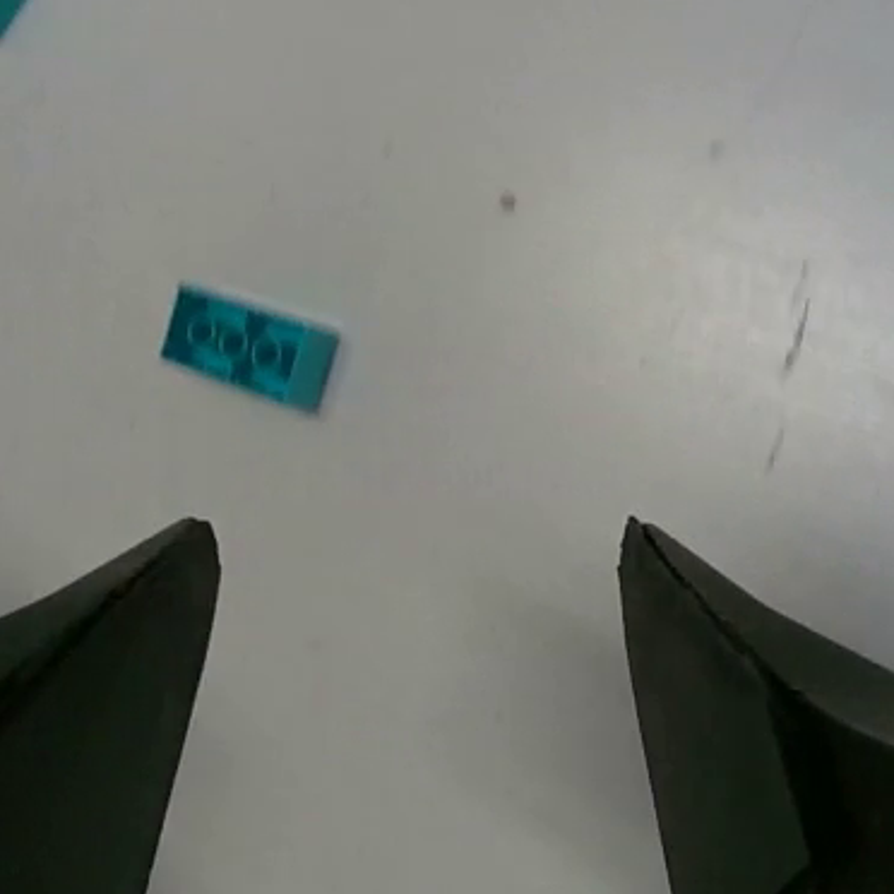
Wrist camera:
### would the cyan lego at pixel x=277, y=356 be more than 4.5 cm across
No.

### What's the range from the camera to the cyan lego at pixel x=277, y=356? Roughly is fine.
About 14 in.

